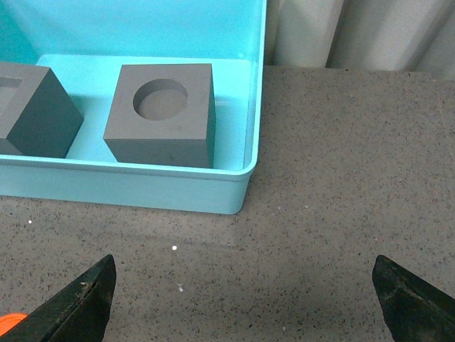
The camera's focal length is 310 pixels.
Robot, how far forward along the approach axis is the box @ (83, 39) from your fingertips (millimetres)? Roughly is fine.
380
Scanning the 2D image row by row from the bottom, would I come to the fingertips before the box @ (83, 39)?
yes
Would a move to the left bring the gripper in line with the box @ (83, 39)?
yes
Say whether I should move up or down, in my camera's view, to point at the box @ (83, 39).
up
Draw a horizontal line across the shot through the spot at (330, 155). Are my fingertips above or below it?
below
